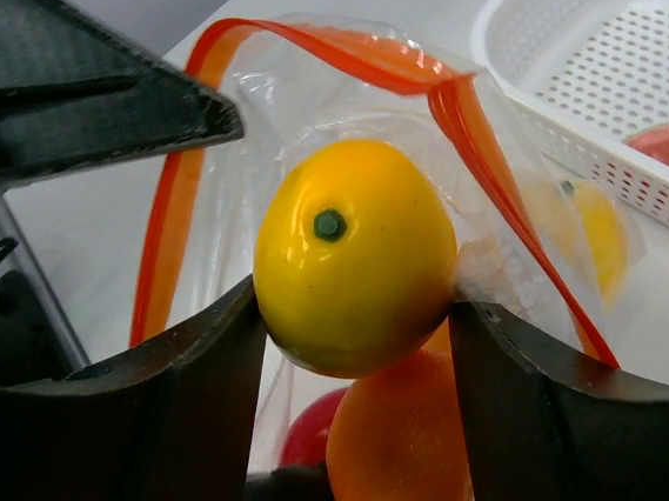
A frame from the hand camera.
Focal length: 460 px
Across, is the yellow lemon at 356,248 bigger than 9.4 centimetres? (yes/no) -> No.
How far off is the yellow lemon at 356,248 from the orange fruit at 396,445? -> About 7.1 centimetres.
